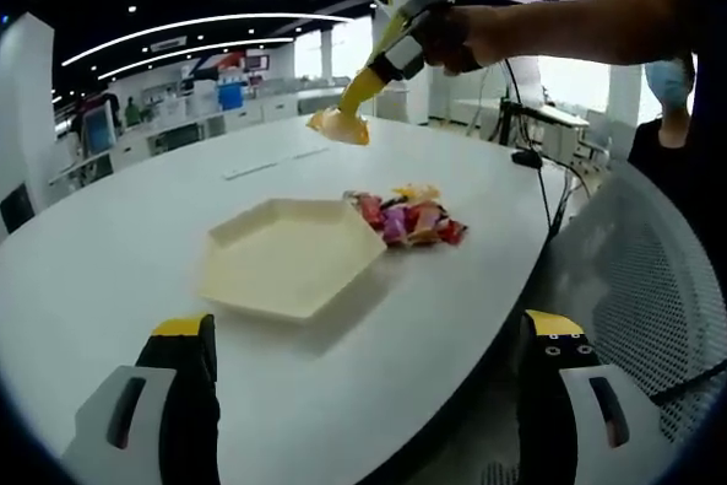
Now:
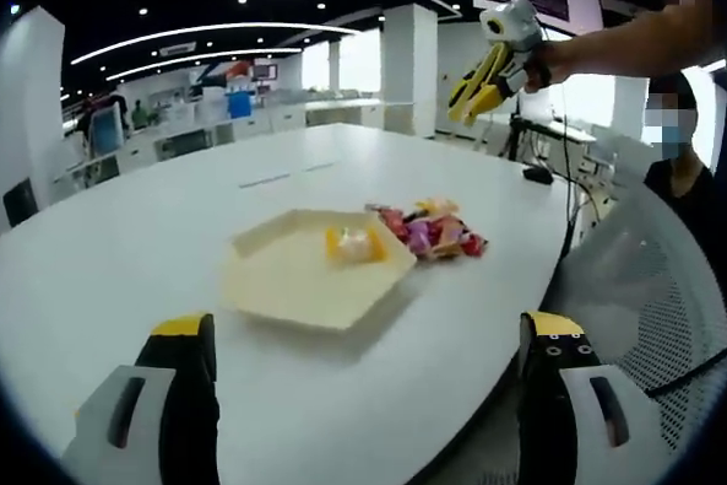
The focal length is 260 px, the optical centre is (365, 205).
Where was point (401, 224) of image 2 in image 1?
[378, 210]
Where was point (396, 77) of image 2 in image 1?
hidden
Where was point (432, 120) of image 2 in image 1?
[425, 106]
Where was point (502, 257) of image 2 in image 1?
[482, 242]
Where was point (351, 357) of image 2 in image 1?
[318, 346]
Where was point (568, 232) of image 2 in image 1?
[556, 218]
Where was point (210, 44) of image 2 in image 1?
[201, 38]
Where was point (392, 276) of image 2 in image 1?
[361, 264]
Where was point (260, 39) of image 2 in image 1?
[251, 30]
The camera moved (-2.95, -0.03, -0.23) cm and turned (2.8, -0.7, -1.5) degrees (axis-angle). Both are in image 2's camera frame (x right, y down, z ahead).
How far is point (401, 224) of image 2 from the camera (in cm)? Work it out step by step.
Match in image 1: (378, 210)
Lens distortion: small
Corrected for the turn = (378, 210) rotated by (-2.8, 0.7, 1.5) degrees = (381, 223)
Parallax in x = 381 - 401 = -20 px
Pixels from centre = 381 - 365 = 16 px
Depth = (focal length * move right - pixels from centre * move ahead) / parallax = (260 * (-2.95) - 16 * (-0.23)) / (-20) = (-767 - (-3.68)) / (-20) = -763.32 / (-20) = 38.2 cm
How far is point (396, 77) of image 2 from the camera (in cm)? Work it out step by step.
Match in image 1: hidden, so can't triangulate
Estimated depth ~ 424.8 cm
